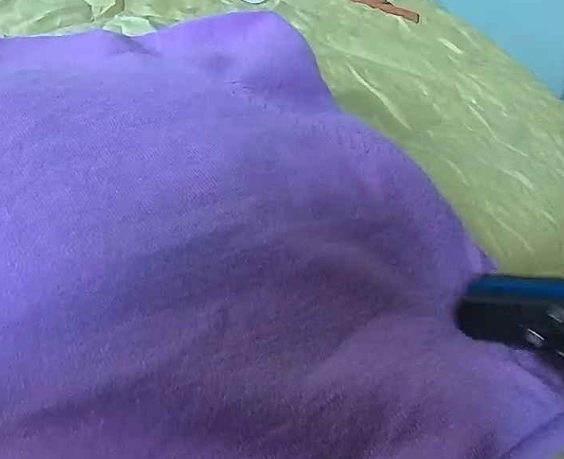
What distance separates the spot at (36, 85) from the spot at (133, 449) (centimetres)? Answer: 14.9
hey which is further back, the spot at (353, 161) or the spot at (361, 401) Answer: spot at (353, 161)
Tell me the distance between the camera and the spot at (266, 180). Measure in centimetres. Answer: 21.6
